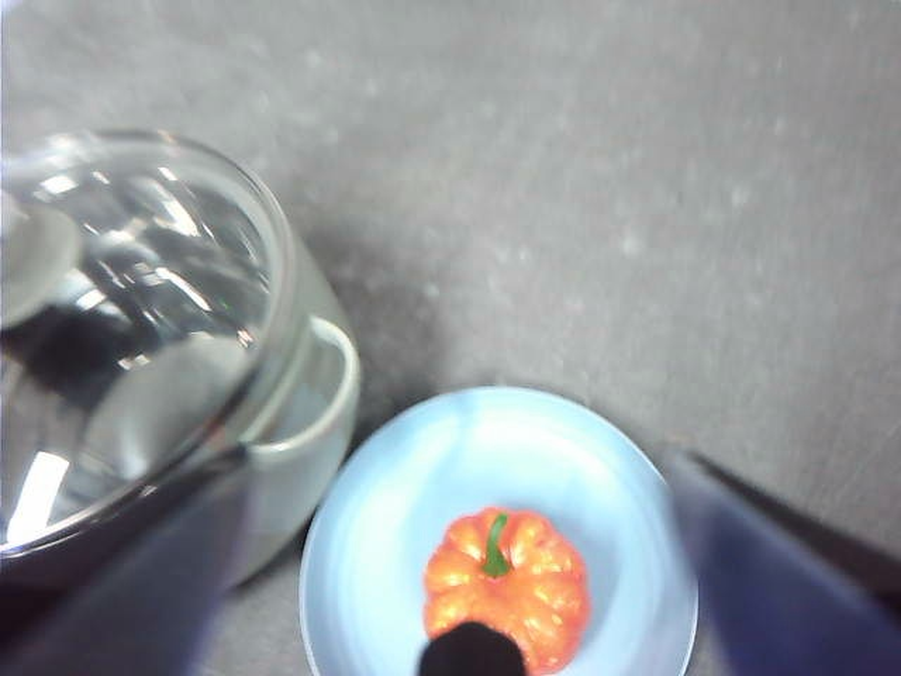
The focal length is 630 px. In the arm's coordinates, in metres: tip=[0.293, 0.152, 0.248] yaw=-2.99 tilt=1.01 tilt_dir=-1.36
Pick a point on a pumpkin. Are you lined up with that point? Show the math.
Pumpkin: pixel (506, 583)
Where the gripper would land, going straight down: (494, 640)
Gap right in the picture: about 0.005 m
Gap up in the picture: about 0.022 m
Picture right, in the arm's axes = (cos(yaw), sin(yaw)) = (cos(-2.99), sin(-2.99)) = (-0.989, -0.151)
Picture up, in the arm's axes = (-sin(yaw), cos(yaw)) = (0.151, -0.989)
Move = gap right * picture right + gap up * picture up = 0.005 * (-0.989, -0.151) + 0.022 * (0.151, -0.989) = (-0.002, -0.023) m
Target = tip + move = (0.293, 0.152) + (-0.002, -0.023) = (0.291, 0.129) m
Length of the move = sqrt((-0.002)^2 + (-0.023)^2) = 0.023 m
Lined up (within 0.02 m)? 0.023 >= 0.02, so no
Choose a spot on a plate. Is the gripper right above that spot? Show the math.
Plate: pixel (410, 493)
Where the gripper would land, going straight down: (494, 640)
Gap right in the picture: about -0.048 m
Gap up in the picture: about 0.087 m
Picture right, in the arm's axes = (cos(yaw), sin(yaw)) = (cos(-2.99), sin(-2.99)) = (-0.989, -0.151)
Picture up, in the arm's axes = (-sin(yaw), cos(yaw)) = (0.151, -0.989)
Move = gap right * picture right + gap up * picture up = -0.048 * (-0.989, -0.151) + 0.087 * (0.151, -0.989) = (0.061, -0.079) m
Target = tip + move = (0.293, 0.152) + (0.061, -0.079) = (0.354, 0.073) m
Length of the move = sqrt(0.061^2 + (-0.079)^2) = 0.100 m
Lined up (within 0.02 m)? 0.100 >= 0.02, so no
